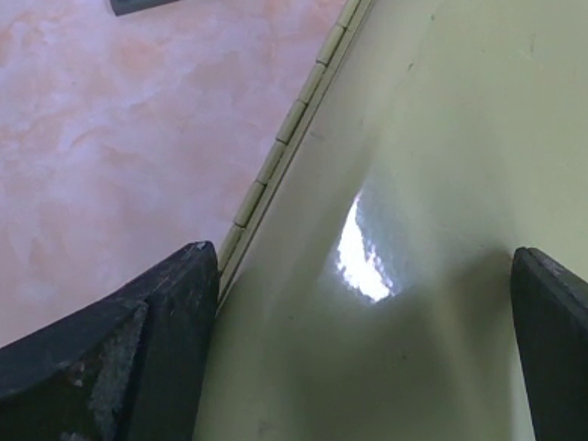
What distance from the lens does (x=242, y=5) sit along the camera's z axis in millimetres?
367

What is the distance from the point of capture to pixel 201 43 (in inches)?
14.31

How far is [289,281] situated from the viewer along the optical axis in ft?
0.453

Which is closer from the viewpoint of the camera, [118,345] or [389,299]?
[118,345]

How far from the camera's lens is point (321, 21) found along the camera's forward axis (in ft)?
1.201

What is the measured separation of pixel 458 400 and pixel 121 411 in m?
0.076

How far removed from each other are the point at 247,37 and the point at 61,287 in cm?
16.4

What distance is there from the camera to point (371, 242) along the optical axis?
0.460ft

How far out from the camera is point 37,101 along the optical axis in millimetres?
359

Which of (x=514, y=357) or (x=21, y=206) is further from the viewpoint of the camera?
(x=21, y=206)

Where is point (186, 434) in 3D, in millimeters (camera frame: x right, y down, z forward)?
(-20, 40, 129)

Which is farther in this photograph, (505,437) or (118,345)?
(505,437)

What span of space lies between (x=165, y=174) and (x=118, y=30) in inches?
3.40

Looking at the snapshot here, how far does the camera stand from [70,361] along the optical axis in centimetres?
8.5

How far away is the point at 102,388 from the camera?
3.53 inches

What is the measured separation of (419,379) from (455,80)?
0.067 meters

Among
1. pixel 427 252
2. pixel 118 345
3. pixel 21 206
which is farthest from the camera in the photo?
pixel 21 206

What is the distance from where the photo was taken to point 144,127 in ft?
1.168

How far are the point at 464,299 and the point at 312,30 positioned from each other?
0.841 ft

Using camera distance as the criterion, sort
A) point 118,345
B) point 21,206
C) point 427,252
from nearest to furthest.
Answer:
1. point 118,345
2. point 427,252
3. point 21,206

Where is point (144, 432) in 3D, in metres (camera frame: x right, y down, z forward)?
(-0.023, 0.033, 0.106)

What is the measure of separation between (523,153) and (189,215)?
228 mm

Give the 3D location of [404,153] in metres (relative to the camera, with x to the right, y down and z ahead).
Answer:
(0.025, -0.015, 0.143)
